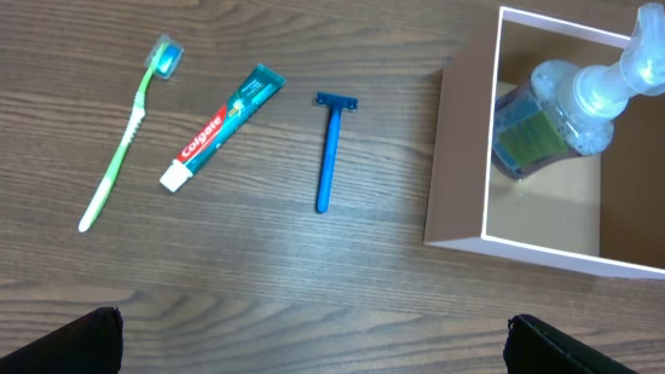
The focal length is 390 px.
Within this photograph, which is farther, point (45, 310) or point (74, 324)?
point (45, 310)

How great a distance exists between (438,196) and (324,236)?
0.358 feet

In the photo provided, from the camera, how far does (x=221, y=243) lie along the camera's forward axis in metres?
0.341

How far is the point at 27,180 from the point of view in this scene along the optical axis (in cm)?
32.3

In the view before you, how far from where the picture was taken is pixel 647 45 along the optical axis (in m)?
0.246

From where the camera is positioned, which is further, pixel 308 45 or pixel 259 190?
pixel 308 45

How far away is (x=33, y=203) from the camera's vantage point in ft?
1.053

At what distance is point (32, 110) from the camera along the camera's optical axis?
33.5 centimetres

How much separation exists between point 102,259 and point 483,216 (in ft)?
1.002

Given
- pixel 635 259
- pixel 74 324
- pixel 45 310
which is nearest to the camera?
pixel 74 324

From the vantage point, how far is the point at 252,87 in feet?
1.179

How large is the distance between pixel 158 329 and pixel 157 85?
21.8 cm

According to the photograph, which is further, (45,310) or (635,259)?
(635,259)

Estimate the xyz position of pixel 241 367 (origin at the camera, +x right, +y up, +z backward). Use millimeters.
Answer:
(-77, -151, -325)

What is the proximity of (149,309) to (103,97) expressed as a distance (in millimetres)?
194

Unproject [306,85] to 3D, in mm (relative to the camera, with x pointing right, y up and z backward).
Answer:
(-26, 99, -383)

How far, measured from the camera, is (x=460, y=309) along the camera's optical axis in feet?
1.203

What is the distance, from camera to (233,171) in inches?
13.97

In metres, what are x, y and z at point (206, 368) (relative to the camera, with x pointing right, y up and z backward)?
(-0.105, -0.151, -0.321)

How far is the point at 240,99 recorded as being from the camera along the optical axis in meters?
0.352

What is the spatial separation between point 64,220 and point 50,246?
23 mm

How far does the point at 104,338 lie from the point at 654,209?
427mm

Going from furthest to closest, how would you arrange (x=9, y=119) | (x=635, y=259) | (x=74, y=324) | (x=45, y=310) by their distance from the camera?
1. (x=635, y=259)
2. (x=9, y=119)
3. (x=45, y=310)
4. (x=74, y=324)
